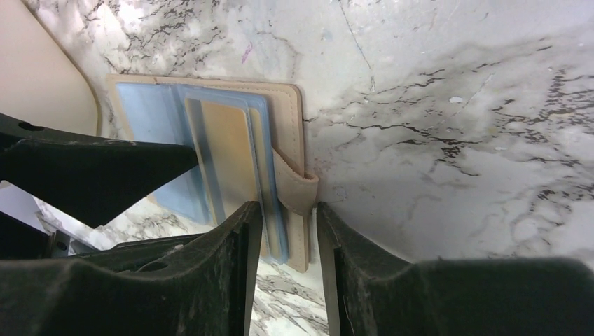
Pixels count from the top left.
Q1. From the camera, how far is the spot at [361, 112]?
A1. around 4.6 inches

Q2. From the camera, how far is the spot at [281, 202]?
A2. around 6.1 inches

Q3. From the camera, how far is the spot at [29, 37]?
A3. around 9.1 inches

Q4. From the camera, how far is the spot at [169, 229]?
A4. around 10.7 inches

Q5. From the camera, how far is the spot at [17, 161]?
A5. around 5.5 inches

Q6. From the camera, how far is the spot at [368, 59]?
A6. around 4.3 inches

